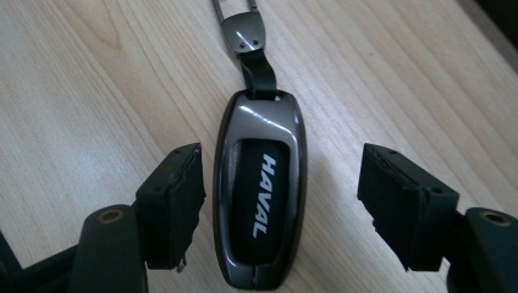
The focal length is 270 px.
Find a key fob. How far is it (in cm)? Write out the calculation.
Pixel: (259, 161)
Endpoints: (214, 188), (305, 192)
Span in the image = √((305 − 214)² + (192 − 188)²) = 91 px
Actual span ≈ 3.9 cm
Depth = focal length × actual span ÷ span in the image = 270 × 3.9 ÷ 91 = 11.6 cm
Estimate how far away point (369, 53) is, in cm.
13.6
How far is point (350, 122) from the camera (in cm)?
13.3
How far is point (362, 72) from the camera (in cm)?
13.5
